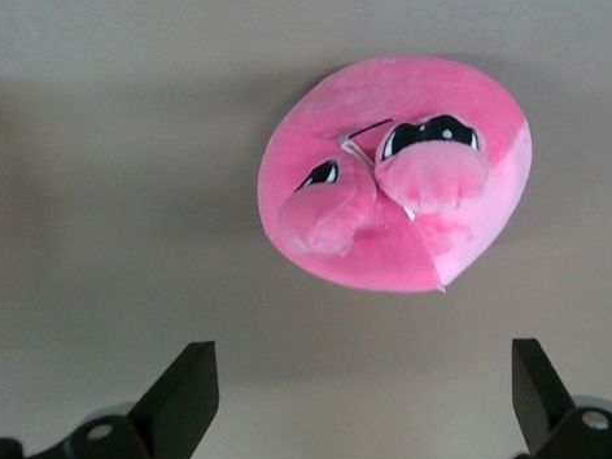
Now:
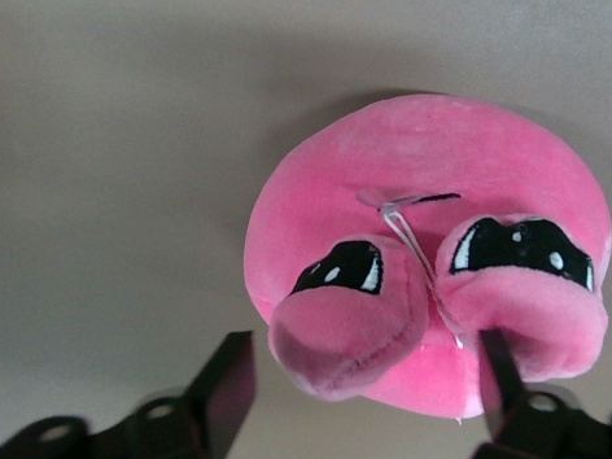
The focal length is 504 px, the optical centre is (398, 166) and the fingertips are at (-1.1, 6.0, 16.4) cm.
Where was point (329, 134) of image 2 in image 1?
[298, 107]
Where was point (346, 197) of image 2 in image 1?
[315, 143]
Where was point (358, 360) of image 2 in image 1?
[328, 219]
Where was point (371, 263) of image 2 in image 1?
[331, 169]
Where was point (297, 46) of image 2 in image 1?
[263, 53]
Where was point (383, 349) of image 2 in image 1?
[342, 210]
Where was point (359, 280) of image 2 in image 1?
[324, 178]
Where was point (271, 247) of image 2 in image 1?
[274, 193]
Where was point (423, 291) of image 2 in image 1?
[370, 176]
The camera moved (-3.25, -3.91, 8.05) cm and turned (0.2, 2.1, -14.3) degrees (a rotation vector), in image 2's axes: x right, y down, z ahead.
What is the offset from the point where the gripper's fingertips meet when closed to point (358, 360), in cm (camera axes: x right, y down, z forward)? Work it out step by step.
In image 1: (328, 219)
Lens distortion: small
With the camera's turn undone = (328, 219) rotated by (-0.2, -2.1, 14.3) degrees = (298, 200)
Parallax in y = 200 - 360 = -160 px
Pixels from centre = 200 - 166 = 34 px
Depth = (focal length * move down - pixels from centre * move ahead) / parallax = (504 * (-3.91) - 34 * 8.05) / (-160) = (-1970.64 - 273.7) / (-160) = -2244.34 / (-160) = 14.0 cm
Right of the camera = (x - centre x) * depth / focal length = (358 - 398) * 14.0 / 504 = -1.1 cm
Down from the camera = (y - centre y) * depth / focal length = (360 - 166) * 14.0 / 504 = 5.4 cm
Offset = (right, down, depth) - fingertips = (-1.1, 5.4, 14.0) - (-1.1, 6.0, 16.4) = (0.0, -0.6, -2.4) cm
Between the fingers? yes
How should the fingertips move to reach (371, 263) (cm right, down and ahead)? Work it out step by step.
In image 1: (331, 169)
Lens distortion: small
With the camera's turn undone = (331, 169) rotated by (-0.2, -2.1, 14.3) degrees = (313, 152)
Parallax in y = 152 - 263 = -111 px
Pixels from centre = 152 - 166 = -14 px
Depth = (focal length * move down - pixels from centre * move ahead) / parallax = (504 * (-3.91) - (-14) * 8.05) / (-111) = (-1970.64 - (-112.7)) / (-111) = -1857.94 / (-111) = 16.7 cm
Right of the camera = (x - centre x) * depth / focal length = (371 - 398) * 16.7 / 504 = -0.9 cm
Down from the camera = (y - centre y) * depth / focal length = (263 - 166) * 16.7 / 504 = 3.2 cm
Offset = (right, down, depth) - fingertips = (-0.9, 3.2, 16.7) - (-1.1, 6.0, 16.4) = (0.2, -2.8, 0.3) cm
Between the fingers? no
